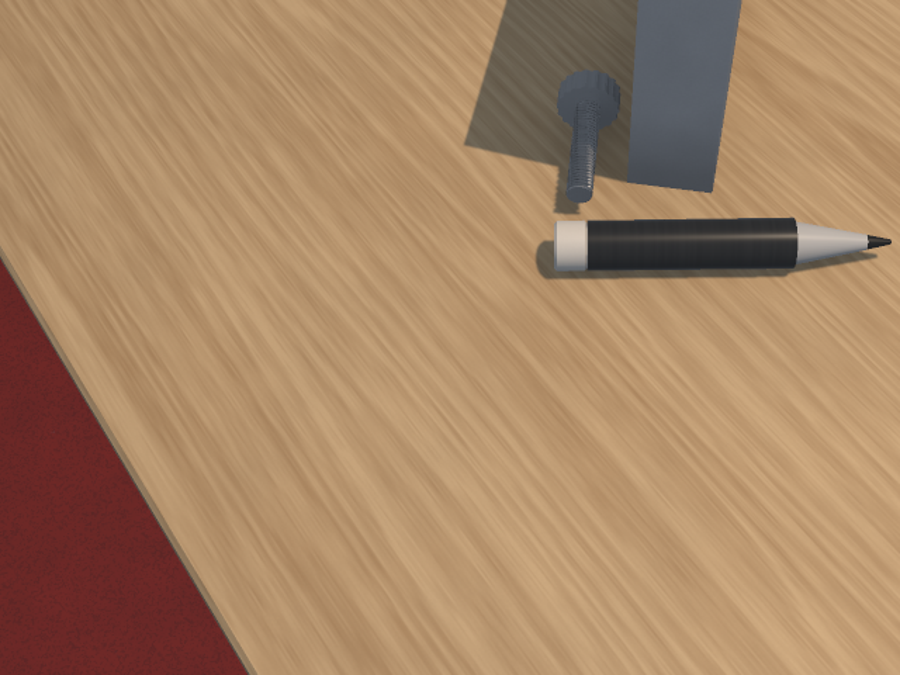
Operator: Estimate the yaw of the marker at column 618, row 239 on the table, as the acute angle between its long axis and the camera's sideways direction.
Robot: 2 deg
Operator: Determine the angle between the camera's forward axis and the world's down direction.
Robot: 35 deg
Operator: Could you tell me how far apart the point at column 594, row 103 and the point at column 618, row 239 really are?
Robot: 68 millimeters
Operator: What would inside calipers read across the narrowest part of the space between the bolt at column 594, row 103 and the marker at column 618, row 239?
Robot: 12 millimeters
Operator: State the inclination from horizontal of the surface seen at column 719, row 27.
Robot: 90 deg
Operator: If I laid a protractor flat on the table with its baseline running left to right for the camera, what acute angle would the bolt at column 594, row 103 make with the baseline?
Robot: 82 deg
